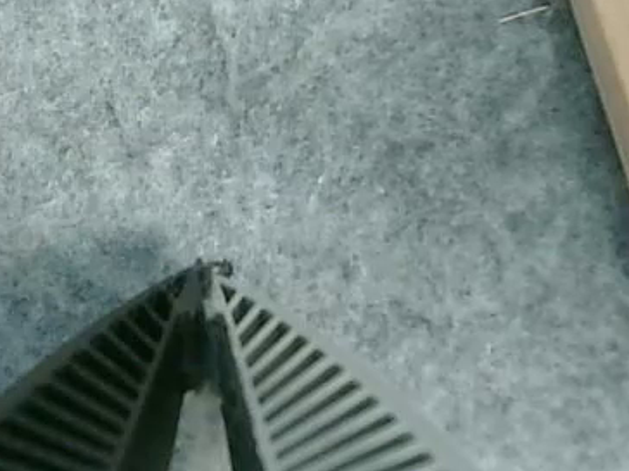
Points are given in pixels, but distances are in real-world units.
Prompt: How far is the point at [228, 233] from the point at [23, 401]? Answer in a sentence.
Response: The estimated distance from the point at [23, 401] to the point at [228, 233] is 52 millimetres.

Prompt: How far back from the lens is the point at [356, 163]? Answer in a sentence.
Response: The depth of the point at [356, 163] is 137 millimetres.

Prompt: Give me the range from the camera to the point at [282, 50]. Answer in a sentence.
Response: The depth of the point at [282, 50] is 137 millimetres.

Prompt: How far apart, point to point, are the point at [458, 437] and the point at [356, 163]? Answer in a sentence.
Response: A straight line from the point at [458, 437] to the point at [356, 163] would be 48 millimetres long.

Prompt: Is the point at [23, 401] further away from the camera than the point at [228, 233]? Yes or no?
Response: No.

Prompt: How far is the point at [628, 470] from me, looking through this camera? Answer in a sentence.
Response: The camera is separated from the point at [628, 470] by 135 millimetres.

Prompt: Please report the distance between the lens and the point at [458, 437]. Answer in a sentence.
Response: By my estimate, the point at [458, 437] is 136 millimetres from the camera.

